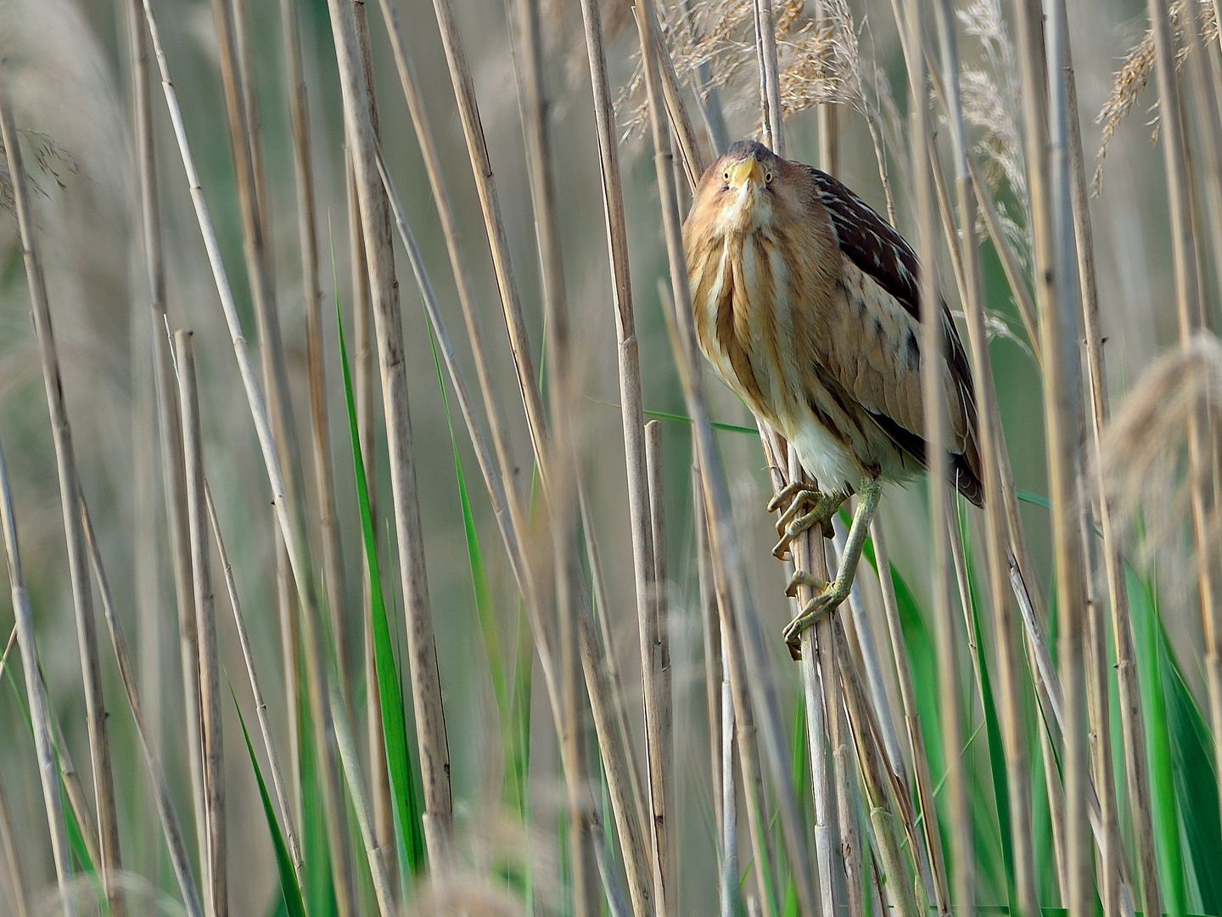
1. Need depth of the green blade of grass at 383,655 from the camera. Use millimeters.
The depth is 785 millimeters.
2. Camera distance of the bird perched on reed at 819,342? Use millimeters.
The bird perched on reed at 819,342 sits about 880 millimeters away.
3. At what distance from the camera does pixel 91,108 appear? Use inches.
The camera is 38.1 inches from pixel 91,108.
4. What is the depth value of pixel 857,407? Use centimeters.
Approximately 90.4 centimeters.
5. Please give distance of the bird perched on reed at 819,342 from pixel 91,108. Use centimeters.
42.5 centimeters
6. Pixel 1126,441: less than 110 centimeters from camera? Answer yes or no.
yes
